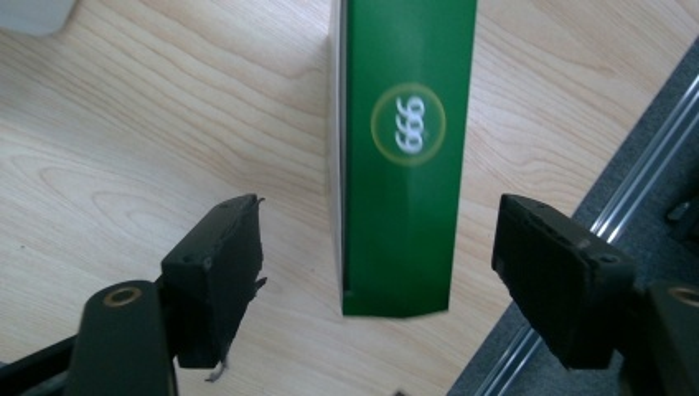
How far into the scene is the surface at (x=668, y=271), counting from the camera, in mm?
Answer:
1104 mm
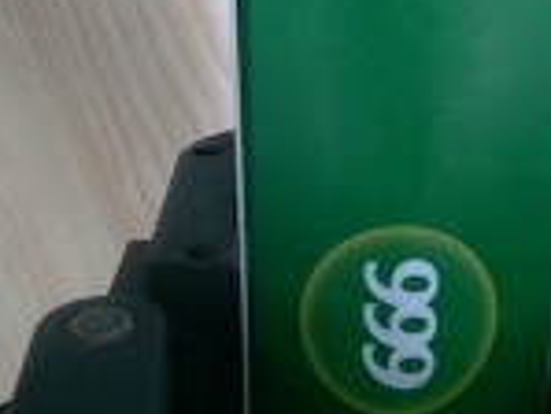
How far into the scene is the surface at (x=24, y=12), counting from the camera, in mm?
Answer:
303 mm
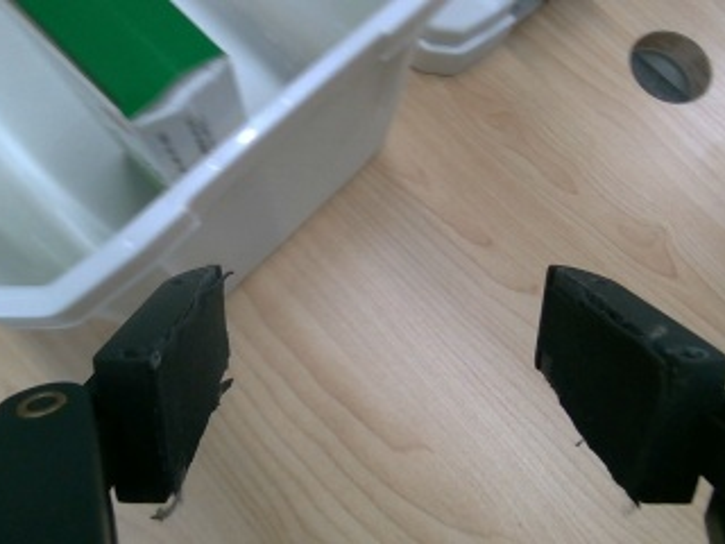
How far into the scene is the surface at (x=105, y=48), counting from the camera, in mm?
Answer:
109 mm
